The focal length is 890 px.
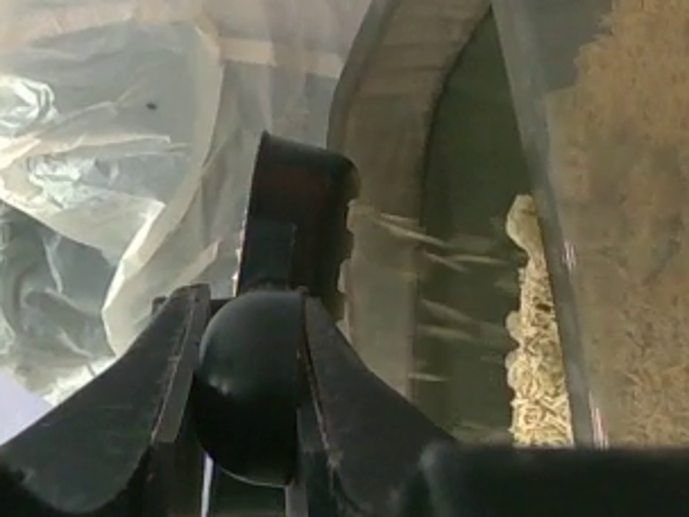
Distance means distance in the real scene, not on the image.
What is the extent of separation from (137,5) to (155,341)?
0.826 ft

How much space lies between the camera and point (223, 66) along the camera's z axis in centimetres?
37.0

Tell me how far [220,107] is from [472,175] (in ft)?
0.405

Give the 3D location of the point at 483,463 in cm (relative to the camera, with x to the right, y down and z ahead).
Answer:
(0.5, 0.8, 3.6)

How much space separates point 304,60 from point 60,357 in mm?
205

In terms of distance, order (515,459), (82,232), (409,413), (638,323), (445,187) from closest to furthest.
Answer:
(515,459) → (409,413) → (638,323) → (82,232) → (445,187)

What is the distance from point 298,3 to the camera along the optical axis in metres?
0.398

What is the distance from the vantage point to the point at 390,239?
1.323 ft

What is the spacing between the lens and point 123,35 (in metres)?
0.326

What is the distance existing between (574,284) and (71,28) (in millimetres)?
222

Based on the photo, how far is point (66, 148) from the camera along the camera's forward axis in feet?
1.089

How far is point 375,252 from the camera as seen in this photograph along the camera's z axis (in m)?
0.401

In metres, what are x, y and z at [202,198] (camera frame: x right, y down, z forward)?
(-0.062, -0.026, 0.381)

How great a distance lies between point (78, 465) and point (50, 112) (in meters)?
0.265

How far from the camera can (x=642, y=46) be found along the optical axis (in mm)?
189

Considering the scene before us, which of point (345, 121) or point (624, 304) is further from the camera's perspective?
point (345, 121)

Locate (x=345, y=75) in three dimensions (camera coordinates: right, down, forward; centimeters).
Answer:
(0.0, -7.6, 36.7)

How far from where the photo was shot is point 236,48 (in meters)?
0.376

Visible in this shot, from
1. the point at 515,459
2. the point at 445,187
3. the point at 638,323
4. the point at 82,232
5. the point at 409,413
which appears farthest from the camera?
the point at 445,187

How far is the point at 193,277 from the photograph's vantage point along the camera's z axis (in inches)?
15.84

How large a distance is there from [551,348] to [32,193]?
22.3cm

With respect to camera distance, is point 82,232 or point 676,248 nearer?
point 676,248

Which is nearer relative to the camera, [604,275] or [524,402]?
[604,275]
